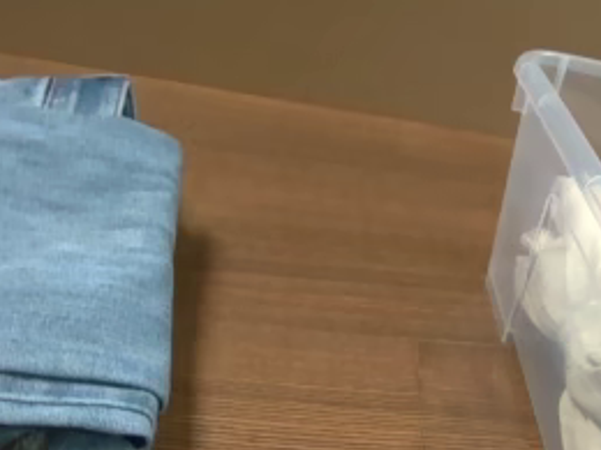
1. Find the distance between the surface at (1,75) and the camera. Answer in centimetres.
~58 centimetres
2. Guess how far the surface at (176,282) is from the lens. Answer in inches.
~16 inches
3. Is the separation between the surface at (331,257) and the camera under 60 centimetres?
yes
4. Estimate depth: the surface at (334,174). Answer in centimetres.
~52 centimetres
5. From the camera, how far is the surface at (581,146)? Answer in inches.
~12 inches
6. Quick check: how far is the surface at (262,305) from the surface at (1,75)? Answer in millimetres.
~305 millimetres
